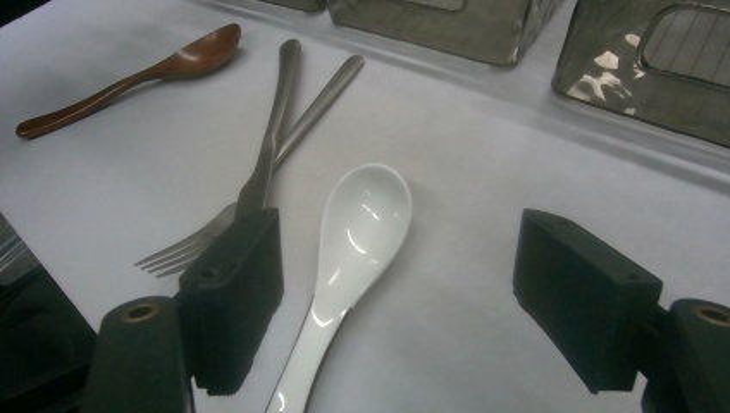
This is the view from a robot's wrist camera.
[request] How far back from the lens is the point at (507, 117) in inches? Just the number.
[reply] 8.4
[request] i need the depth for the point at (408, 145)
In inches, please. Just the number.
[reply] 8.5
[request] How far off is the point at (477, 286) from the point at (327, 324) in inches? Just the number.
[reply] 2.6
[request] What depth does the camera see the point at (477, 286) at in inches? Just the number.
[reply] 6.5
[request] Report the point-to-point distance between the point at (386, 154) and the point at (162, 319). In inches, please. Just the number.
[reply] 6.5
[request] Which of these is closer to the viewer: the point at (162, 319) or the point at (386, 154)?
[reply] point at (162, 319)
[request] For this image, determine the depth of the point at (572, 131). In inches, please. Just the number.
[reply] 7.9
